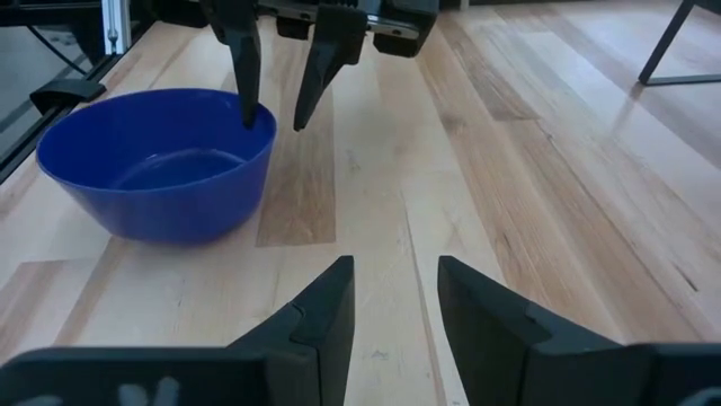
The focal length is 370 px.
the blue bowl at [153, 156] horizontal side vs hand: Left.
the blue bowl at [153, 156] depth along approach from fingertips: 146mm.
